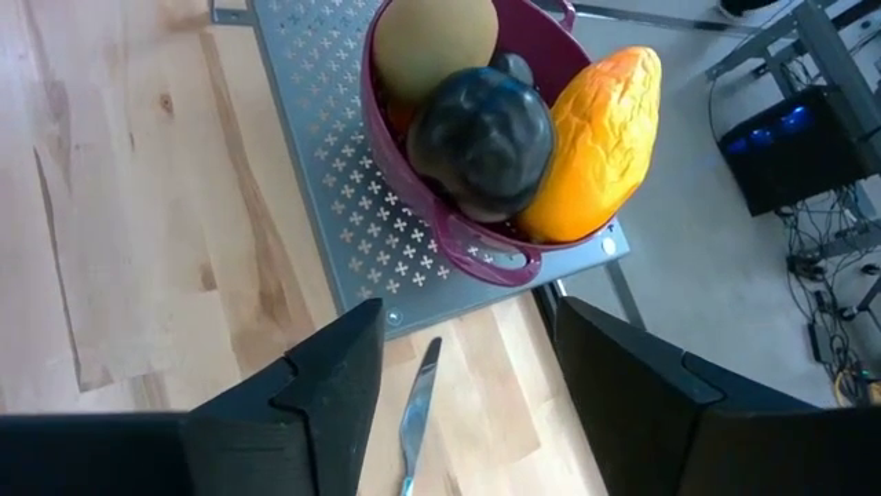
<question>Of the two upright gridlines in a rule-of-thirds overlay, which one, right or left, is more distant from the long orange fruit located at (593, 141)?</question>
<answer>left</answer>
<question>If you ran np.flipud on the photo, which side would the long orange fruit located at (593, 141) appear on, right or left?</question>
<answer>right</answer>
